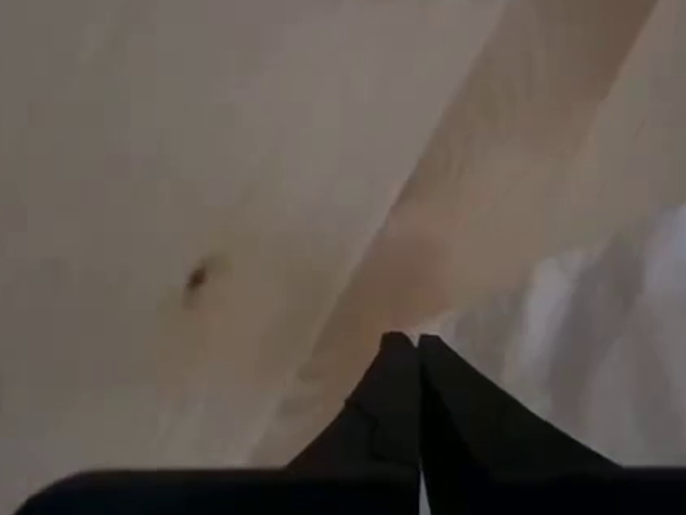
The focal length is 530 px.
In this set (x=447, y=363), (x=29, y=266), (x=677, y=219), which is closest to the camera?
(x=447, y=363)

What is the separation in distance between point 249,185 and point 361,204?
32 mm

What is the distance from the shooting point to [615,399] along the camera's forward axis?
16.5 cm

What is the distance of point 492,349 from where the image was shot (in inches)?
6.22

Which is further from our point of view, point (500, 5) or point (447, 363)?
point (500, 5)

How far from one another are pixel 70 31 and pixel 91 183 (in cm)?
3.9

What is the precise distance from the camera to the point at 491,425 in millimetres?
67

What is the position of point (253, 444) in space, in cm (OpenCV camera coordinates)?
(-2.5, 5.3, 14.8)

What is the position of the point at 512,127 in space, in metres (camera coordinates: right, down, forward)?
(0.051, -0.039, 0.157)

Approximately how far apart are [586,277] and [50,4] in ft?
0.557

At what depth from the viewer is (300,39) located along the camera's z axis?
0.147 meters

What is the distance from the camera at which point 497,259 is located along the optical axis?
158 mm

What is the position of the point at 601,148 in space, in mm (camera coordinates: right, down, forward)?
(82, -34, 162)

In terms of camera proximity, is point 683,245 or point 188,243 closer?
point 188,243

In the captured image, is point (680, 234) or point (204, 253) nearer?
point (204, 253)

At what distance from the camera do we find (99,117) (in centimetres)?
14.0

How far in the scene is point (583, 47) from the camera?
0.160 meters

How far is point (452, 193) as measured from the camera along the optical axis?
0.155m

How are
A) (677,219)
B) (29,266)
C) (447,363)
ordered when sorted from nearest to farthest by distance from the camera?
(447,363)
(29,266)
(677,219)

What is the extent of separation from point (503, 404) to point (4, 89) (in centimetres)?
14.1

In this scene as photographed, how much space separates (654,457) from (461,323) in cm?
8.4

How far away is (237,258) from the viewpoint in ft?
0.480
